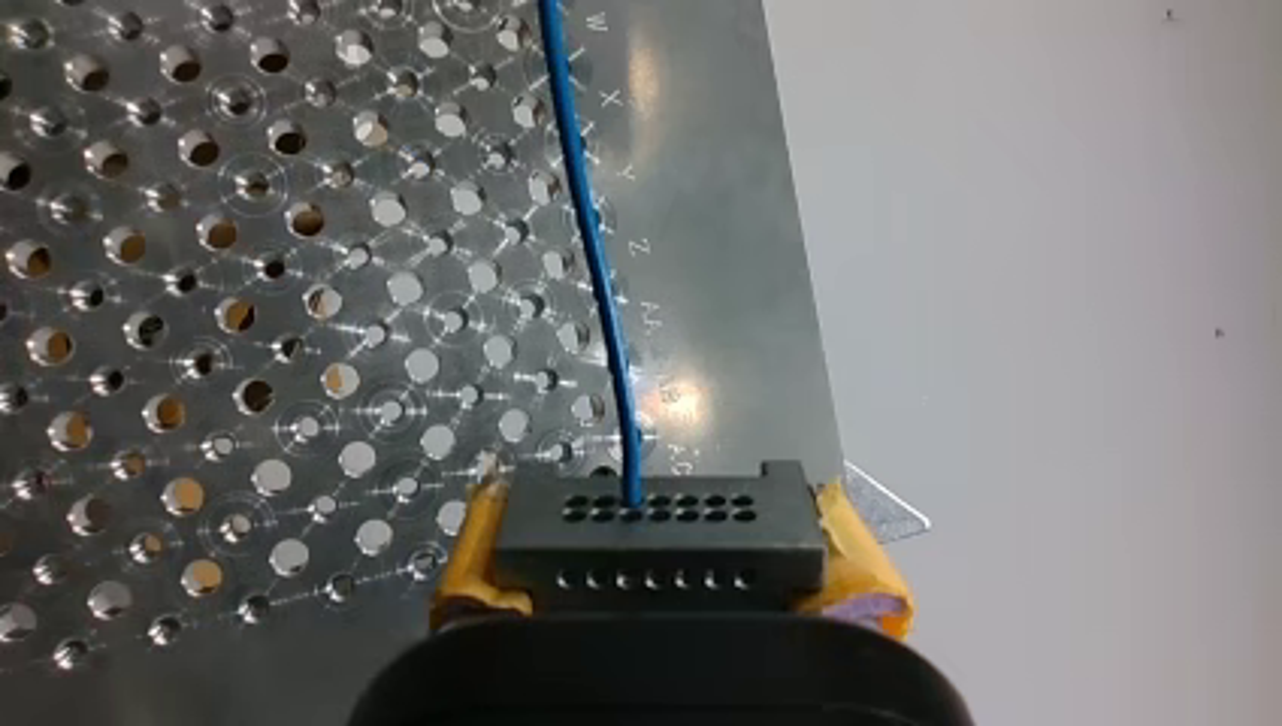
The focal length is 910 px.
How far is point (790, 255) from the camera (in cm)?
26.1
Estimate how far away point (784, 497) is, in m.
0.121
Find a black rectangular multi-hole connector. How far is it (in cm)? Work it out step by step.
Position in the image: (718, 549)
Endpoints: (500, 536), (820, 536)
Size in the image = 820 - 500 = 320 px
Physical size ≈ 4.0 cm
Depth = focal length × physical size / size in the image = 910 × 4.0 / 320 = 11.4 cm
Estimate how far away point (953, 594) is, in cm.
96.9
